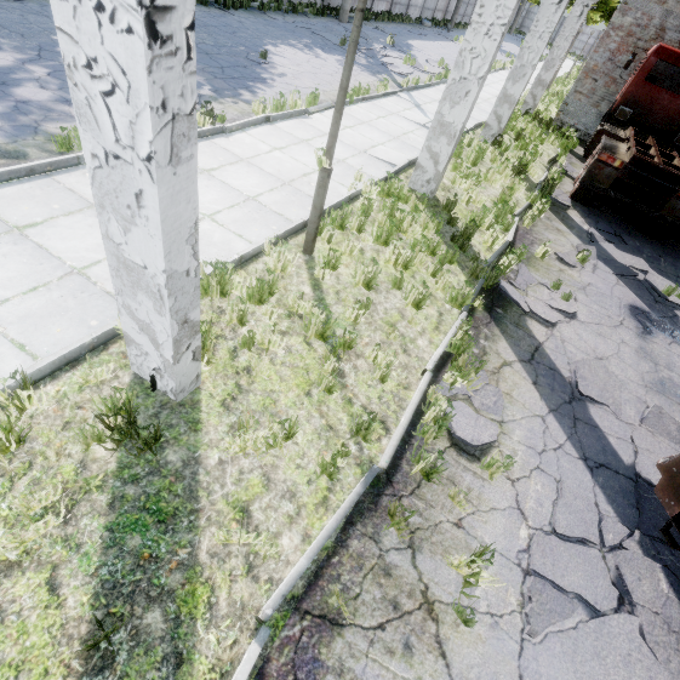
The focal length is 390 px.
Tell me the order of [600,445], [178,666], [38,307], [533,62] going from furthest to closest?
[533,62]
[600,445]
[38,307]
[178,666]

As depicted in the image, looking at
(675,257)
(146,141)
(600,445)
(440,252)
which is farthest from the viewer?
(675,257)

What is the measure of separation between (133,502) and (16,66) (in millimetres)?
9218

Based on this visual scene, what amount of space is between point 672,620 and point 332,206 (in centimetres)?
679

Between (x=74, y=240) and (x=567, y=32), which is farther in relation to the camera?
(x=567, y=32)

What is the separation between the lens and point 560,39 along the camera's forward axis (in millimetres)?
15437

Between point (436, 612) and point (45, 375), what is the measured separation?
3.92 m

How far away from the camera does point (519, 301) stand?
639 cm

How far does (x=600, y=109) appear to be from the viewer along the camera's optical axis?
16.5 meters

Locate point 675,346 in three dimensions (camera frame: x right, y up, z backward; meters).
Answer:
(6.13, -0.11, -6.79)

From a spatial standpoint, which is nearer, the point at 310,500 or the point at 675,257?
the point at 310,500

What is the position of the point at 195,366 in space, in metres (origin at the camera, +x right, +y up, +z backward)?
(-1.33, -0.25, -3.68)

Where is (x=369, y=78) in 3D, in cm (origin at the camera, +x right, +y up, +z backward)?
(112, 975, -1453)

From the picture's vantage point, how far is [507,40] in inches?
1757

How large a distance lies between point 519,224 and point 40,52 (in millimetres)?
10905

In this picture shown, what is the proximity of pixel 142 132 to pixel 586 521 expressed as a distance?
16.2ft

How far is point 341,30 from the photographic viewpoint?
1955 centimetres

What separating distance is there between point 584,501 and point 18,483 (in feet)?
17.0

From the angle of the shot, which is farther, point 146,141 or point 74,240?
point 74,240

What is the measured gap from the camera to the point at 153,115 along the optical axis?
1.99 meters

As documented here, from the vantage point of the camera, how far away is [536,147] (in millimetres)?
12132

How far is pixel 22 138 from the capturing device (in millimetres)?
6131

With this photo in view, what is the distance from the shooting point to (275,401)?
13.2 feet
